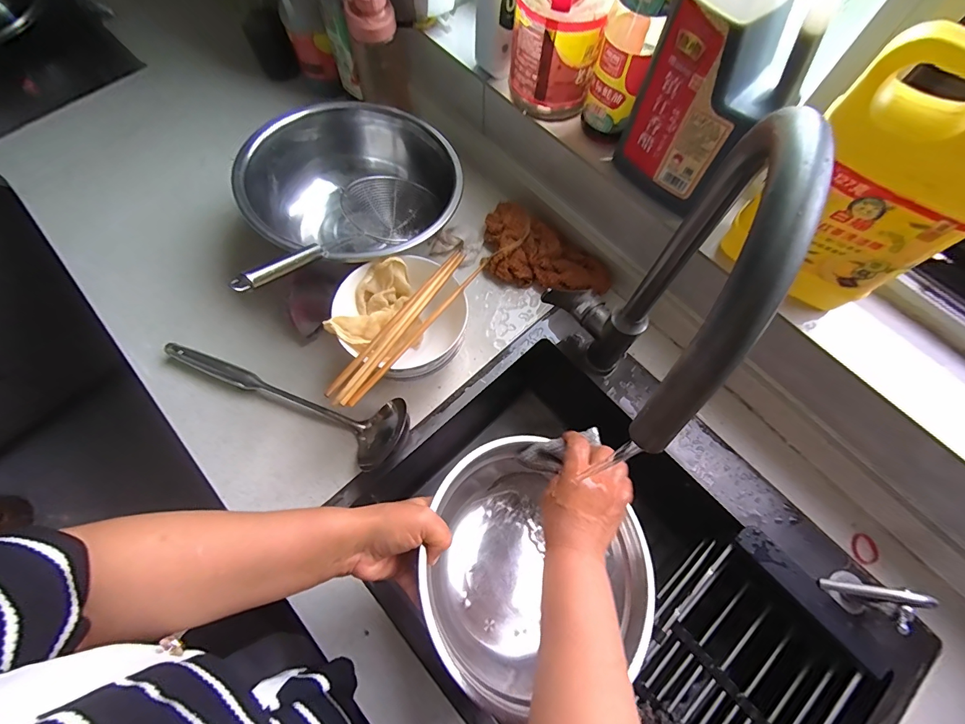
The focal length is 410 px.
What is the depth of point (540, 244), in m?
0.59
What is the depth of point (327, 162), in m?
0.52
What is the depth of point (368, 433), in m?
0.49
